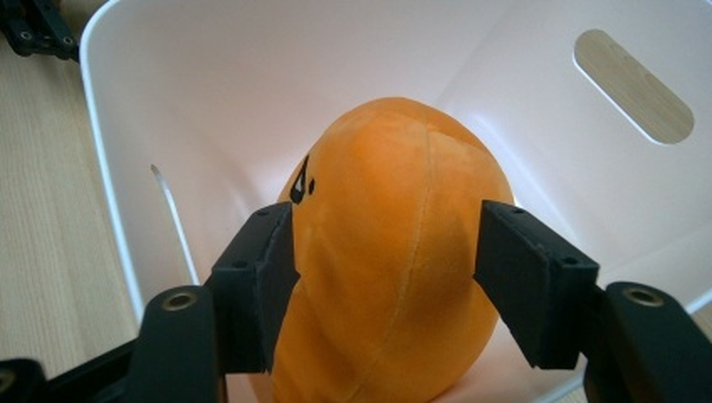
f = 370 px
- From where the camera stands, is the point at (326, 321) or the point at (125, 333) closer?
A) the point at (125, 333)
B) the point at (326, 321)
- B
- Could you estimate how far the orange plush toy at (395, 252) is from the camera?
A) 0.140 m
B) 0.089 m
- B
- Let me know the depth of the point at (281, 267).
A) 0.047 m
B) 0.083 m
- B
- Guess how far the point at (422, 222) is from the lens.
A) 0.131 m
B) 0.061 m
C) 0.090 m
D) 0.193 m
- C
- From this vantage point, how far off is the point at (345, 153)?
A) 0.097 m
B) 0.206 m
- A
